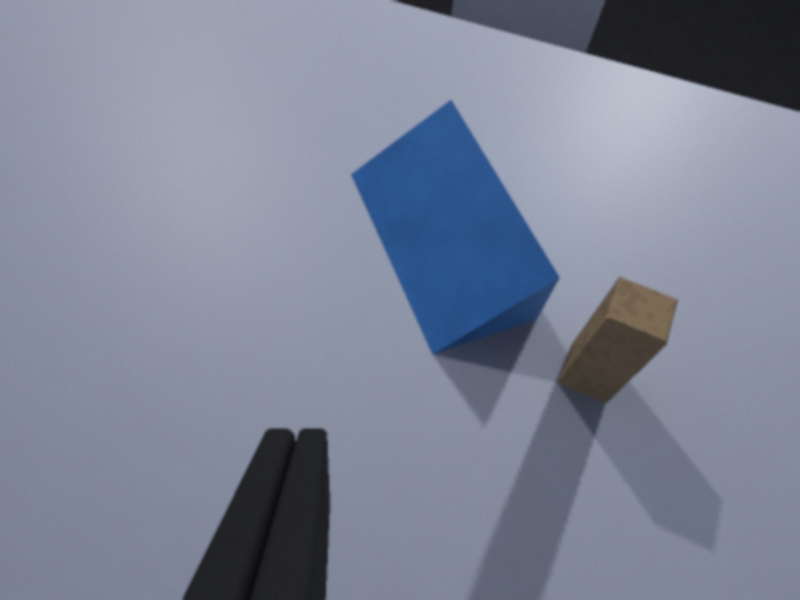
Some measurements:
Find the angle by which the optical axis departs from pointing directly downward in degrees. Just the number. 31
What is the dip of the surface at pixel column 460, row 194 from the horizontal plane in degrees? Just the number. 34
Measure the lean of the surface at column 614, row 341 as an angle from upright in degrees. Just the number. 0
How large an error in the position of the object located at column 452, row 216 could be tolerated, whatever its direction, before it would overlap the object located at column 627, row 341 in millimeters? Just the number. 19
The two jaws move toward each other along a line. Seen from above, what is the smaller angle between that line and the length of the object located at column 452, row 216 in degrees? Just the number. 69
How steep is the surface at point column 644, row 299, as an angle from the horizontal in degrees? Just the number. 0
